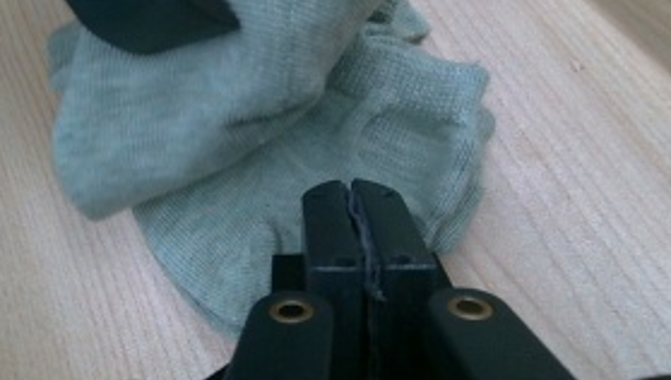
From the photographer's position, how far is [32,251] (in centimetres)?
12.5

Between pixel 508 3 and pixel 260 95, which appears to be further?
pixel 508 3

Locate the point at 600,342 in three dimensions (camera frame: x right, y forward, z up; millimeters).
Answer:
(52, 107, -30)

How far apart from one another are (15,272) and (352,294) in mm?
99

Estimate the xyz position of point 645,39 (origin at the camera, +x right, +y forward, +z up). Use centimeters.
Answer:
(7.4, 13.0, 3.6)

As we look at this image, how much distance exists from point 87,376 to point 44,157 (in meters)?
0.06

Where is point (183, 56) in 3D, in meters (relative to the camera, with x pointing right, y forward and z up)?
(-0.025, 0.085, 0.022)

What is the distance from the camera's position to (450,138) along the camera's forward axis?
4.02 inches

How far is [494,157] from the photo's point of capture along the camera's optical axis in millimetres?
122

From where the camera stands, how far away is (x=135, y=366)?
0.11 metres

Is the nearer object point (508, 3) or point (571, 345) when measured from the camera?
point (571, 345)

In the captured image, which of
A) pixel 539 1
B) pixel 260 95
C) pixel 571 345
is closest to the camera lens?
pixel 260 95

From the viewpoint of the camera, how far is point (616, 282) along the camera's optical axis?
111mm

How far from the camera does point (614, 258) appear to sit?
112 millimetres

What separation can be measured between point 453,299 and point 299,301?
18 millimetres

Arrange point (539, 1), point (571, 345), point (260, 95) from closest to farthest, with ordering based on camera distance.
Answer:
point (260, 95)
point (571, 345)
point (539, 1)

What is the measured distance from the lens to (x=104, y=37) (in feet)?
0.25

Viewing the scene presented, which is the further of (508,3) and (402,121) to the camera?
(508,3)

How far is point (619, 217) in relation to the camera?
0.379 ft

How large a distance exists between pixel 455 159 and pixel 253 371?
64 mm

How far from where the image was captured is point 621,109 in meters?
0.12

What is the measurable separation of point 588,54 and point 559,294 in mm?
60
